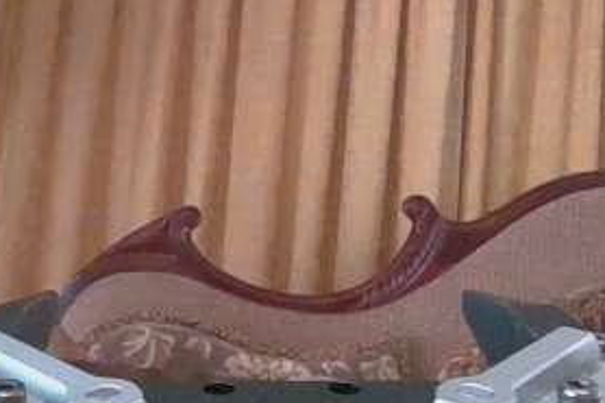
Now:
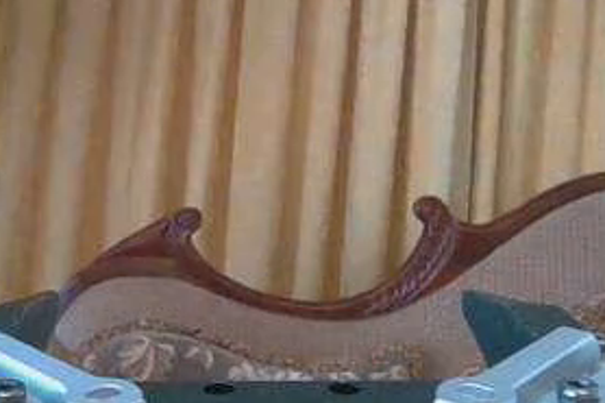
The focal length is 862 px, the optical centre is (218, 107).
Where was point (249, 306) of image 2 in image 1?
[246, 299]
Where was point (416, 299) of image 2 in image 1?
[405, 293]
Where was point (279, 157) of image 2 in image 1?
[275, 158]
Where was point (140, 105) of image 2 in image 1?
[142, 108]
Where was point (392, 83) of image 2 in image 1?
[384, 87]
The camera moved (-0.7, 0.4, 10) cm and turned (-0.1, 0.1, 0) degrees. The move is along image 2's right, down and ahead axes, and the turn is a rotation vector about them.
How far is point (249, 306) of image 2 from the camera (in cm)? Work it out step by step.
Same point in image 1: (246, 299)
Lens distortion: small
Without the rotation = (246, 299) rotated by (0.1, -0.1, 0) degrees = (244, 297)
Parallax in y = 297 − 306 = -9 px, too small to triangulate
Depth ≈ 194.0 cm
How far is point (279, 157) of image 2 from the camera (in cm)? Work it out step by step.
Same point in image 1: (275, 158)
Lens distortion: small
Without the rotation = (275, 158) rotated by (0.1, -0.1, 0) degrees = (273, 156)
Parallax in x = 273 − 279 = -6 px, too small to triangulate
Depth ≈ 250.6 cm
